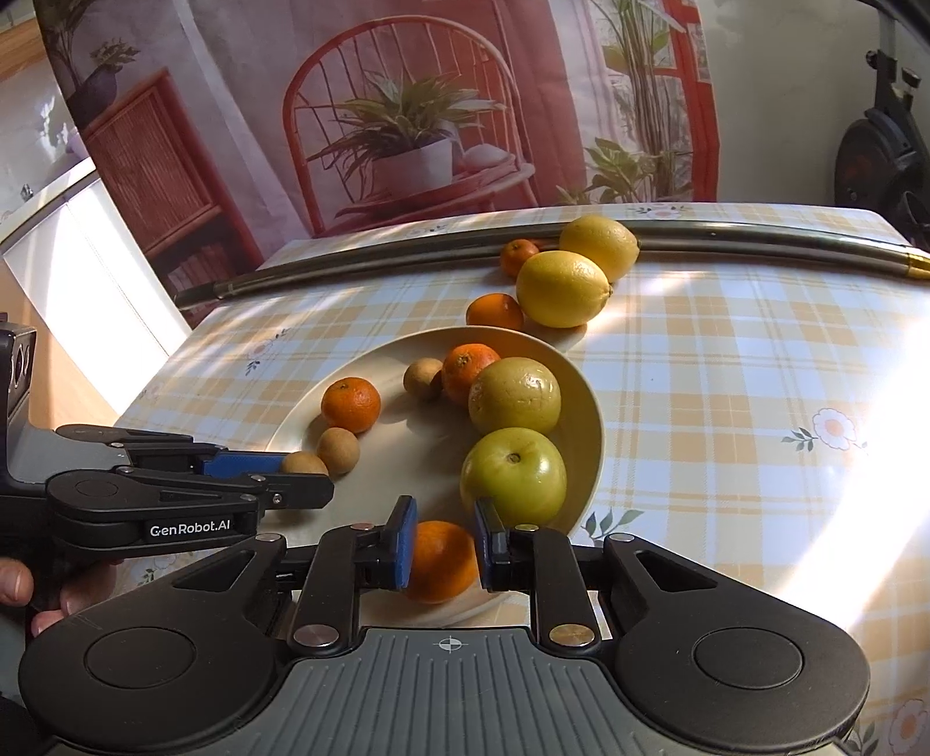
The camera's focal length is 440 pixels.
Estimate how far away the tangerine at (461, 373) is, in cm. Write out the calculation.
Real size ≈ 3.6 cm
Opposite edges: (447, 394), (482, 344)
Size in pixels = √((482 - 447)² + (394 - 344)²) = 61 px
Depth = focal length × real size / size in pixels = 440 × 3.6 / 61 = 26.0 cm
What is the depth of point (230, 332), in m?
0.467
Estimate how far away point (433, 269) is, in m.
0.415
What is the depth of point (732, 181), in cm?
99.1
